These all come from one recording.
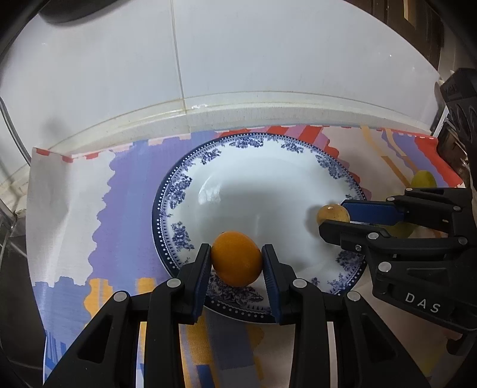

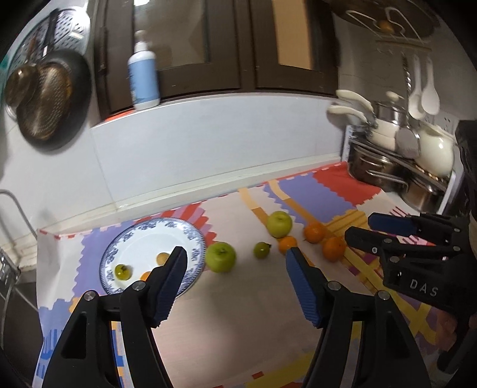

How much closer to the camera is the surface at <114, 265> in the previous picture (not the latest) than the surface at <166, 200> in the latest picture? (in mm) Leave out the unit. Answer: 272
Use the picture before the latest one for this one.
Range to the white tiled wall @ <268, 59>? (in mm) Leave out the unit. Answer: 187
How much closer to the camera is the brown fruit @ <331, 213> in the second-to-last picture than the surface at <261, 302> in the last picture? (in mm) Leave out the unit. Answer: 102
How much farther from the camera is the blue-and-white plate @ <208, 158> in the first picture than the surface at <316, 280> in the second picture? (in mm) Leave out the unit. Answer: 132
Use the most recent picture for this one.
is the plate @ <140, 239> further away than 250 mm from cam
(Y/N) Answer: Y
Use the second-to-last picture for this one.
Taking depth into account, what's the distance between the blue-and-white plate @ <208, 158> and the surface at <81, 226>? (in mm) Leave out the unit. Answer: 183
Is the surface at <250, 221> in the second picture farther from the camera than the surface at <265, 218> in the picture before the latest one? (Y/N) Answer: Y
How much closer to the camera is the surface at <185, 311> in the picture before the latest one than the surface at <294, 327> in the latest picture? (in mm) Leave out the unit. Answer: 127
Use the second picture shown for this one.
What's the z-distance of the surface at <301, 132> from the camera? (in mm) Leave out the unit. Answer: 469
